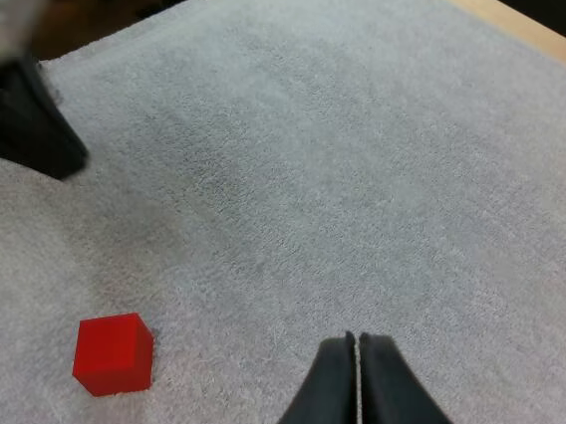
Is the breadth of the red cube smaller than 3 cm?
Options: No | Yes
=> No
